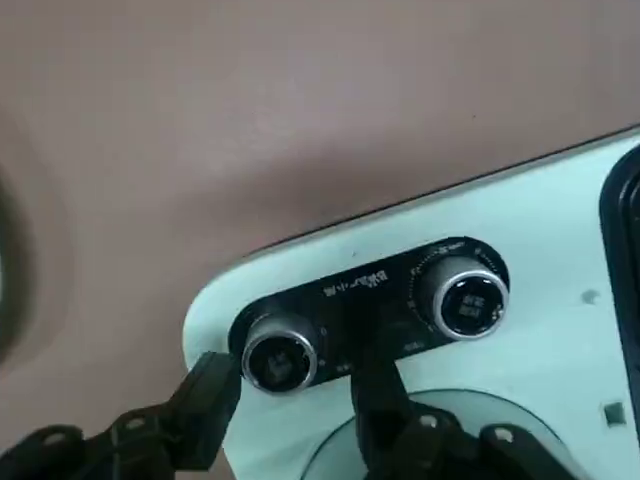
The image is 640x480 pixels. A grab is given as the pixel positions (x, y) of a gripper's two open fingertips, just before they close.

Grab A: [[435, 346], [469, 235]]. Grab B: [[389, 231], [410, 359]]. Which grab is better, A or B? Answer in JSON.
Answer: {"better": "A", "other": "slips"}

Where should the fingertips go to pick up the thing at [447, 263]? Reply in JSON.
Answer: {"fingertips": [[406, 337], [502, 248]]}

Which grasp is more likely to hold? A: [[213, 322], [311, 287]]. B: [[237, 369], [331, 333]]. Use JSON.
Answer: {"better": "B", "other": "slips"}

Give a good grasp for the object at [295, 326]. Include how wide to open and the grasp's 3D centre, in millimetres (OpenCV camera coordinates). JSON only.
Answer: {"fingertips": [[222, 338], [338, 356]], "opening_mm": 54, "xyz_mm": [-19, 48, 178]}

